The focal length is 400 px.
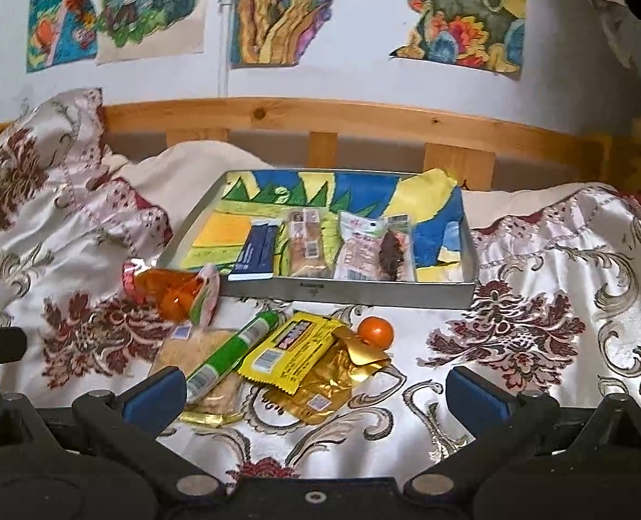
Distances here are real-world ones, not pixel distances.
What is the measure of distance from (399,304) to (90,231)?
14.14 inches

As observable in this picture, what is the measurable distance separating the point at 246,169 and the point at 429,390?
46.6cm

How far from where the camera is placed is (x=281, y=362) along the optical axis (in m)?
0.31

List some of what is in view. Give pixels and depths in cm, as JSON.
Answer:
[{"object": "wooden bed rail", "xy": [365, 118], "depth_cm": 59.5}, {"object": "shallow metal tray", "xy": [349, 291], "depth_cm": 39.4}, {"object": "green tube", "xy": [234, 351], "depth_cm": 30.2}, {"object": "gold wrapper", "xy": [339, 381], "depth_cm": 29.9}, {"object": "satin floral bedspread", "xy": [553, 333], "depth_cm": 31.2}, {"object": "orange packet", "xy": [172, 292], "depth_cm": 37.4}]

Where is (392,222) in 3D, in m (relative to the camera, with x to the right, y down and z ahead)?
(0.089, -0.046, 0.491)

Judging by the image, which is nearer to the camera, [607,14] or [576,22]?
[607,14]

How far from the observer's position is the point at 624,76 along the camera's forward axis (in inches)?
20.84

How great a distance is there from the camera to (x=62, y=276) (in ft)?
1.18

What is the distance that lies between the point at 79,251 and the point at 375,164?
1.489ft

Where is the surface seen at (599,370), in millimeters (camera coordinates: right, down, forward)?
(241, 92, 276)

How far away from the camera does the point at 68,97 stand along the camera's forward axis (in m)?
0.53

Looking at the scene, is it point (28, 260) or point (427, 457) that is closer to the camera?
point (427, 457)

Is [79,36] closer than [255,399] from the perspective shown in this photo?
No

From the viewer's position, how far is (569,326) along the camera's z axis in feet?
1.01

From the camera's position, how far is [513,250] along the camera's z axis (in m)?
0.45

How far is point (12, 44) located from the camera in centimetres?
66.7

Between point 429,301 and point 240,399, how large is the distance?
203 millimetres

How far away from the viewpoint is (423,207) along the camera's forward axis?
21.29 inches
